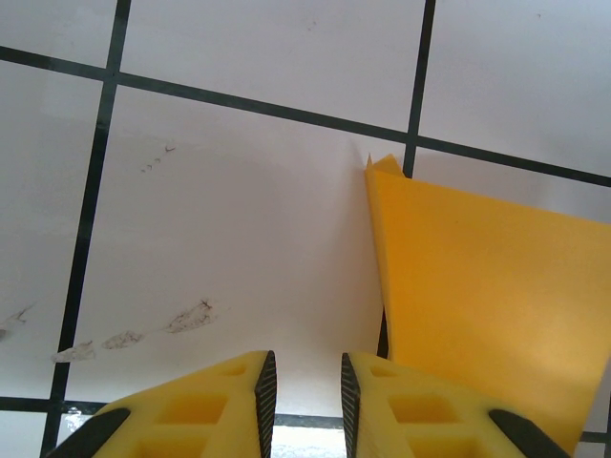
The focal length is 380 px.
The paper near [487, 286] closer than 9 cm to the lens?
No

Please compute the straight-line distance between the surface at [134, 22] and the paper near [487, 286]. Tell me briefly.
About 14.5 cm, straight-line.

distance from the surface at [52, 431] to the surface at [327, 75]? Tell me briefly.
About 14.0 cm apart.

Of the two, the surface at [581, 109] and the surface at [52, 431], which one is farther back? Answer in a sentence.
That's the surface at [581, 109].

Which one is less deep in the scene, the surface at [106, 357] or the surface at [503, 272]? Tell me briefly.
the surface at [106, 357]

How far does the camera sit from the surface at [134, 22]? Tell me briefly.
About 11.6 cm from the camera.

